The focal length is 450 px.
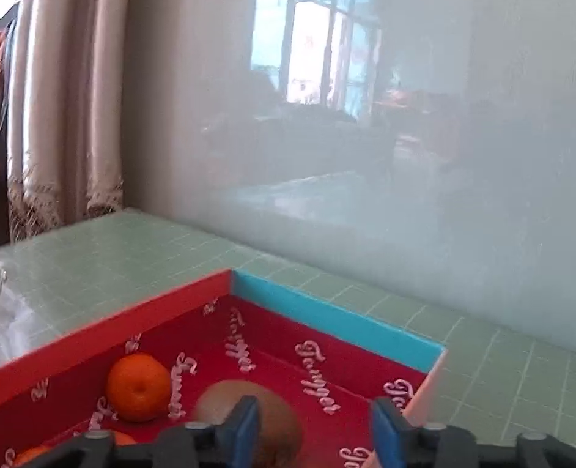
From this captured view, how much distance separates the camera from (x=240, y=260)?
0.496m

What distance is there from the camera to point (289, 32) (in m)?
0.508

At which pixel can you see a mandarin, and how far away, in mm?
[139, 378], 239 mm

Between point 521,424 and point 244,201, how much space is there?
0.428 metres

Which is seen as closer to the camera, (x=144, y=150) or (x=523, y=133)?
(x=523, y=133)

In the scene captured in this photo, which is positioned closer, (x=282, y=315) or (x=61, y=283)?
(x=282, y=315)

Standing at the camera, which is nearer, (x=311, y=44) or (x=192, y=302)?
(x=192, y=302)

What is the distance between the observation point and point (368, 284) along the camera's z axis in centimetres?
46.7

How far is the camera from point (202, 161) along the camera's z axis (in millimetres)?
628

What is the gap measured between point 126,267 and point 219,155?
216 millimetres

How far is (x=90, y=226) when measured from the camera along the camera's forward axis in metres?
0.587

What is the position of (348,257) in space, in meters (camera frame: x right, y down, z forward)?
(0.068, 0.027, 0.514)

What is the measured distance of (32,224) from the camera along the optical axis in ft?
2.123

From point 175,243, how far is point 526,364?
404 mm

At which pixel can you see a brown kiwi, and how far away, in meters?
(275, 423), 0.205 meters

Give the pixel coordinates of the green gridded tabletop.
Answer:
(510, 374)

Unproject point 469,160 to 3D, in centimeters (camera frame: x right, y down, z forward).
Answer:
(17.3, -7.5, 41.4)

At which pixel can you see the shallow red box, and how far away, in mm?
(309, 367), 304 mm

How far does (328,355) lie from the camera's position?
0.964ft

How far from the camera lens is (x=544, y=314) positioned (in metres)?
0.389

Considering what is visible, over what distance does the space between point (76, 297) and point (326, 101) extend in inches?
12.98
